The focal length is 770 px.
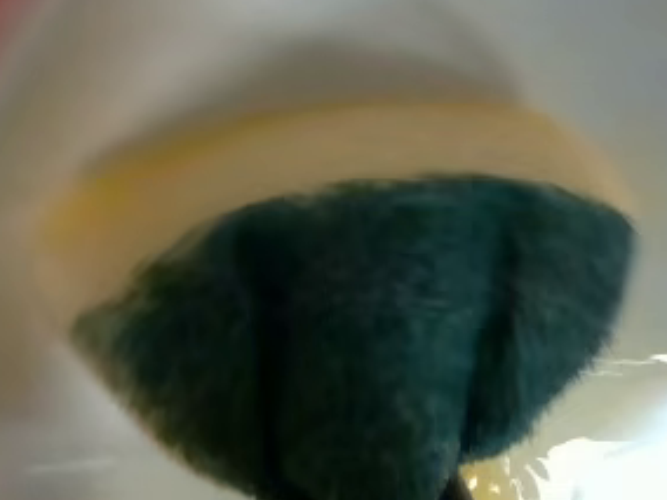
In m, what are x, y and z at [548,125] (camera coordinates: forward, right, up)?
(0.092, 0.027, 0.015)

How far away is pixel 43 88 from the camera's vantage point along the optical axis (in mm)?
85

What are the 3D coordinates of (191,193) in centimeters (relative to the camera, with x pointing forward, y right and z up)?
(8.7, -1.6, 0.6)

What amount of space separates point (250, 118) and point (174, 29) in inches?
0.49

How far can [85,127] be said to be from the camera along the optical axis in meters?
0.087

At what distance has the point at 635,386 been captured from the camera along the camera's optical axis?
0.348ft

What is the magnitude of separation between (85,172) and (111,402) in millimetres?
29

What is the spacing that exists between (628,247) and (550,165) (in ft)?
0.056

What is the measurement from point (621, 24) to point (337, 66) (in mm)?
35

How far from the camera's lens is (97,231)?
8.9 cm

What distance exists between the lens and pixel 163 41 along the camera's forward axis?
0.276ft

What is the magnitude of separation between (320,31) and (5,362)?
54 millimetres

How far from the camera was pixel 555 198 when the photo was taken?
0.309 ft

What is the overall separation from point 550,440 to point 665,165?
1.63 inches

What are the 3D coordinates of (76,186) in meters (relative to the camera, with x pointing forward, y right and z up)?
(0.089, -0.029, 0.007)

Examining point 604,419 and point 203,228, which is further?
point 604,419

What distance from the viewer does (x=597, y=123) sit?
93 mm

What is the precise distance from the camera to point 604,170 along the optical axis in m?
0.095

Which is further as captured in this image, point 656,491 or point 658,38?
point 656,491

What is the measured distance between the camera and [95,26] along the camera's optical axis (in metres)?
0.083

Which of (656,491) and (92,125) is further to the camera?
(656,491)
